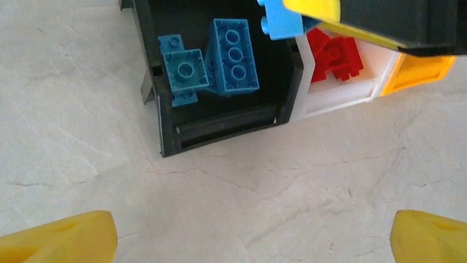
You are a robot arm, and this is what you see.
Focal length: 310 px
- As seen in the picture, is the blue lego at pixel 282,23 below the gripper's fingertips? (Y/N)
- N.
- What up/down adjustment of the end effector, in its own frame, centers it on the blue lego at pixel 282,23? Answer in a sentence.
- The gripper's vertical error to the blue lego at pixel 282,23, expressed in its own frame, is 3.9 centimetres up.
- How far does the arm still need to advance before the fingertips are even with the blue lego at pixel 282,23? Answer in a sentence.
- The fingertips would draw even with the blue lego at pixel 282,23 after a forward move of 10.4 centimetres.
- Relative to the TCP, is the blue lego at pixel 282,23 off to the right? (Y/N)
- Y
